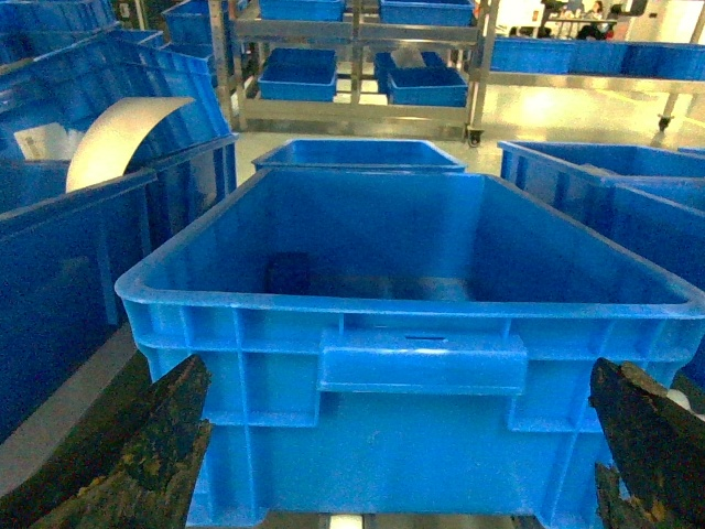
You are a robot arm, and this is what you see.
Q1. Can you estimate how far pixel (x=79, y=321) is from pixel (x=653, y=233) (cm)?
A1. 62.8 centimetres

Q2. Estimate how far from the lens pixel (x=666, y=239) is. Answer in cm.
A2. 48.5 centimetres

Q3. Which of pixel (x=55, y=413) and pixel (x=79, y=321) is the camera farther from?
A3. pixel (x=79, y=321)

